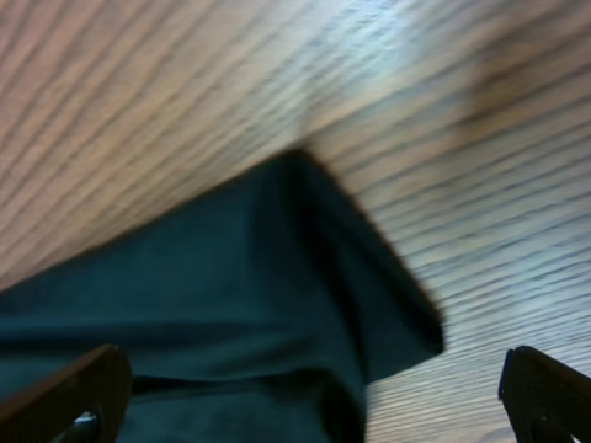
For the point at column 158, row 256 versus the point at column 499, row 299, closer to the camera is the point at column 499, row 299.
The depth of the point at column 250, row 219 is 16.9 cm.
Of the point at column 97, row 244 and the point at column 461, row 32, the one farther from the camera is the point at column 97, row 244.
The actual distance between the point at column 250, row 219 and the point at column 461, row 32 is close to 10.3 cm.
The estimated depth of the point at column 495, row 230 from the camera is 14.1 cm.
The point at column 323, row 42 appears at a camera distance of 13.3 cm.
